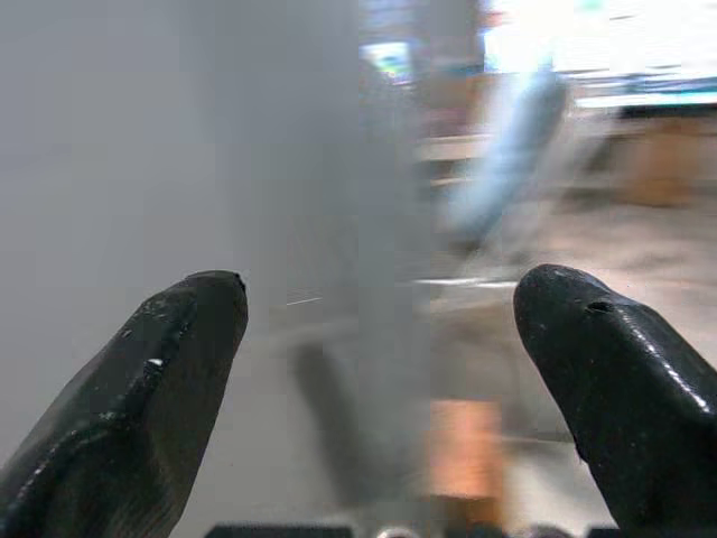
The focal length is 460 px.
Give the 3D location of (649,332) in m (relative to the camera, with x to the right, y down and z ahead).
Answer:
(0.043, 0.009, 0.067)

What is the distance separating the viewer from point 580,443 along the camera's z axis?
7.9cm

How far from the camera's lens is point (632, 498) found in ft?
0.219

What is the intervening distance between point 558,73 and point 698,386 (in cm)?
90.4

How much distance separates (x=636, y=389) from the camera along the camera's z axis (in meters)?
0.066

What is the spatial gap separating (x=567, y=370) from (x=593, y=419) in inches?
0.41

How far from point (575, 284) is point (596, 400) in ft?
0.073

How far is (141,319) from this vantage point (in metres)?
0.072

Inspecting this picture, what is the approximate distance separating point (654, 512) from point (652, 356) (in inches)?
0.85

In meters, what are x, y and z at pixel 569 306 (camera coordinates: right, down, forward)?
(0.039, 0.007, 0.083)

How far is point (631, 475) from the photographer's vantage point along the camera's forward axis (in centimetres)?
6.7

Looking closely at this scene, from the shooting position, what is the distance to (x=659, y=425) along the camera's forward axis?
0.062 meters

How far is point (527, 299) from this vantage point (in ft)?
0.323

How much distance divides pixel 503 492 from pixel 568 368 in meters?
0.865

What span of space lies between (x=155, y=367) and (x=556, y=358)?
7.0cm

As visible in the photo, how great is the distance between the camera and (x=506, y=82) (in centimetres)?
85.3

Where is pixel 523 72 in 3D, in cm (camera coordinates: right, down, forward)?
(30.5, -36.5, 84.2)

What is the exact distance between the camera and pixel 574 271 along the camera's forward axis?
9.2cm
